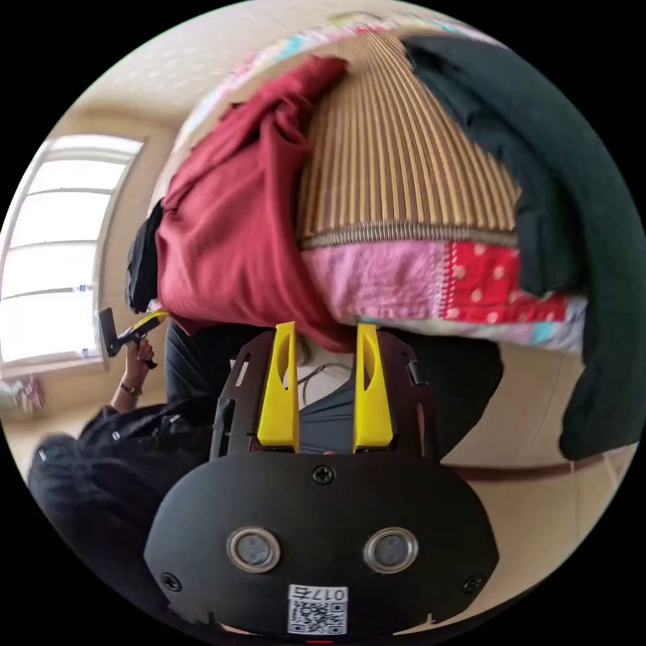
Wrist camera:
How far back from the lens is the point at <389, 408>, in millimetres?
The estimated depth of the point at <389, 408> from the camera is 68 millimetres.
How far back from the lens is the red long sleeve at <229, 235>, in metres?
Relative to the camera, the red long sleeve at <229, 235> sits at a depth of 0.211 metres.
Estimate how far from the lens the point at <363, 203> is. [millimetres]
The point at <363, 203> sits 129 millimetres from the camera.
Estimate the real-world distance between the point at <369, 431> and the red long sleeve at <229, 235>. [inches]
Straight-line distance, the point at <369, 431> to the red long sleeve at <229, 235>: 10.2 inches.
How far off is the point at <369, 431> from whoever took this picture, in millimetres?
The depth of the point at <369, 431> is 62 millimetres.
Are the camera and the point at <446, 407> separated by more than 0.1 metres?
yes
